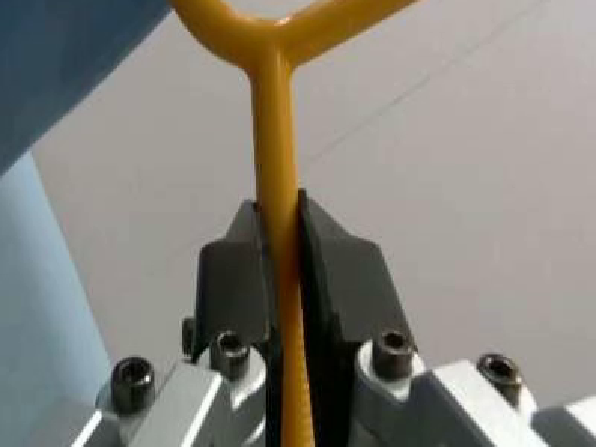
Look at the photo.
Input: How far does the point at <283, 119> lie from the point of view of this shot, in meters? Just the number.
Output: 0.131
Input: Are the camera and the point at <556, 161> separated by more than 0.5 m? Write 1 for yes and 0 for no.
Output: 1
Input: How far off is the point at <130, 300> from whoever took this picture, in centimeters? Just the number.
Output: 59.7
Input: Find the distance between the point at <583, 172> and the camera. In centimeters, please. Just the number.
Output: 72.1
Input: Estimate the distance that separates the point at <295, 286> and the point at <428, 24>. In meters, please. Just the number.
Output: 0.677
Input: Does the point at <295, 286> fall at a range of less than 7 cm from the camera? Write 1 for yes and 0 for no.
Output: 0
